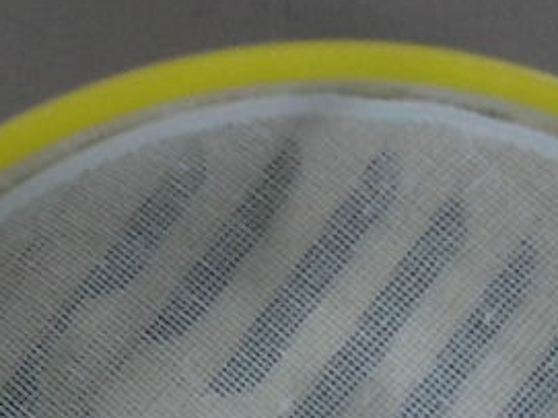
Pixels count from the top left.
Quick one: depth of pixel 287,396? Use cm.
17.9 cm.

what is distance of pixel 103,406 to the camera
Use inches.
6.9 in.

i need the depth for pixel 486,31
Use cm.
21.8 cm.

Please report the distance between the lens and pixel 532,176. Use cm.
17.4 cm.

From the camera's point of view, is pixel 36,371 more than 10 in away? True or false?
False.

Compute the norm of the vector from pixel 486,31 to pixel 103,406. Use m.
0.117 m.

